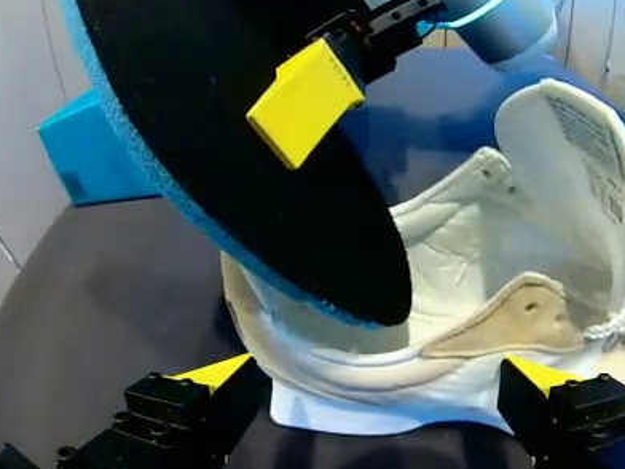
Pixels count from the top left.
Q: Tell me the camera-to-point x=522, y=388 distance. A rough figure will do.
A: Roughly 0.08 meters.
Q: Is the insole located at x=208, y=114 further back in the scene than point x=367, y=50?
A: Nope.
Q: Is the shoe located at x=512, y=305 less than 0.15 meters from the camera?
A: Yep.
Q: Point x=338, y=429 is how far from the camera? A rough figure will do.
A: Estimated at 0.16 meters.
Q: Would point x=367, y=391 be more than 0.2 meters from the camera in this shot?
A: Nope.
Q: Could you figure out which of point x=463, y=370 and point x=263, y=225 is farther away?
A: Point x=463, y=370, I'd say.
